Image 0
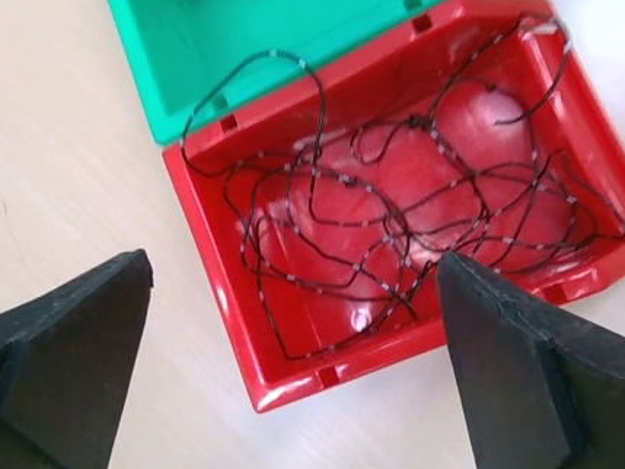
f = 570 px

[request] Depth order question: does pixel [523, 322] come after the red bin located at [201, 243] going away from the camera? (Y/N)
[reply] N
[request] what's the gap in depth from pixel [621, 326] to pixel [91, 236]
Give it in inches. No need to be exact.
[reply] 3
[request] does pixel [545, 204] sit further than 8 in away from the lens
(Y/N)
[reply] Y
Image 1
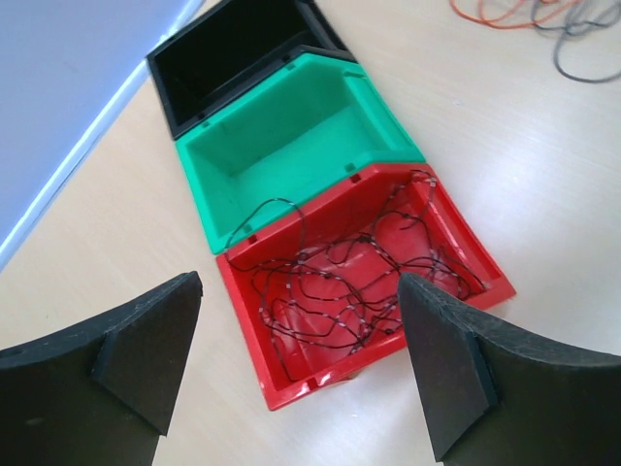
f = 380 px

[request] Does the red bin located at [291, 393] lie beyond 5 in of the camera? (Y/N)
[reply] Y
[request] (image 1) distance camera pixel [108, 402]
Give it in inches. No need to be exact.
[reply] 3
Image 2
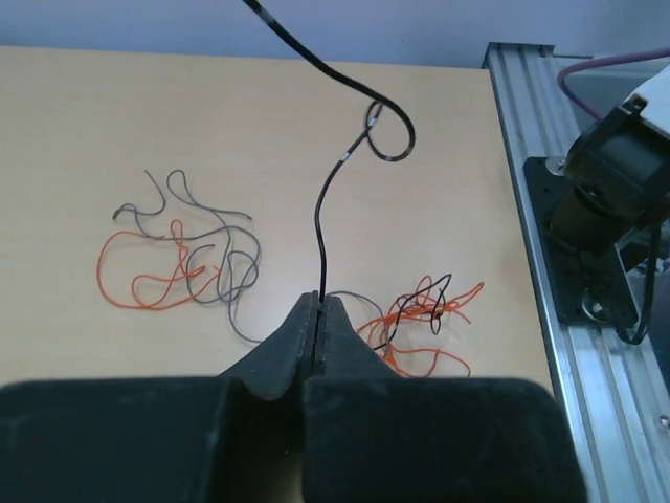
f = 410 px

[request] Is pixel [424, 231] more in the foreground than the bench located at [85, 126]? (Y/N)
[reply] Y
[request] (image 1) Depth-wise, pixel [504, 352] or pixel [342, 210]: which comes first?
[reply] pixel [504, 352]
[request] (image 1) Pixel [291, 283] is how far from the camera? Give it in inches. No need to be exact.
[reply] 13
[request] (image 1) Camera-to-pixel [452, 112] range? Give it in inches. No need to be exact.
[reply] 13
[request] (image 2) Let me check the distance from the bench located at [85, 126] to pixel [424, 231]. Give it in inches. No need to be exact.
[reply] 16
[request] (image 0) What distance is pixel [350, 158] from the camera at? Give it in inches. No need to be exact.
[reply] 12
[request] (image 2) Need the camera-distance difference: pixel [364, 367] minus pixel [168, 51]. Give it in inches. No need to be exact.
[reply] -20
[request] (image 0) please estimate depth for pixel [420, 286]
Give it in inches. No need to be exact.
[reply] 11
